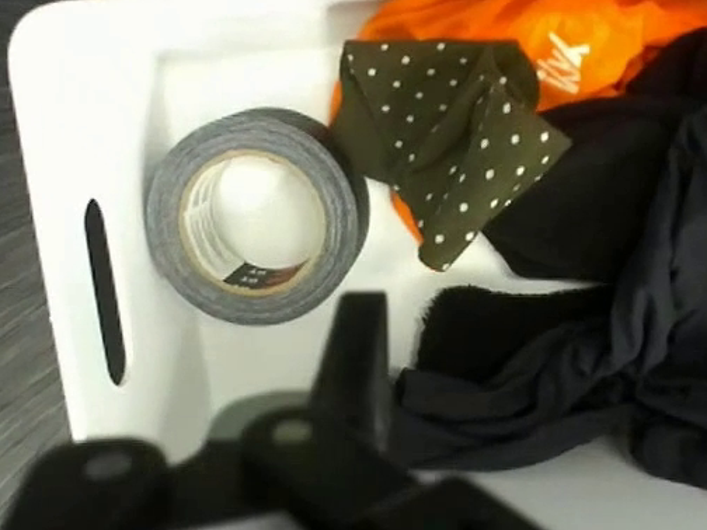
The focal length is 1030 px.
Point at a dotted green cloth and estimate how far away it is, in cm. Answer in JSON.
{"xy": [439, 126], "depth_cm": 55.1}
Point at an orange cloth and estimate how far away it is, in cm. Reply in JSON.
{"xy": [610, 13], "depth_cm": 54.0}
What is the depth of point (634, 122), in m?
0.54
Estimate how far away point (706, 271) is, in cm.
52.7
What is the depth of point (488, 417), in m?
0.59
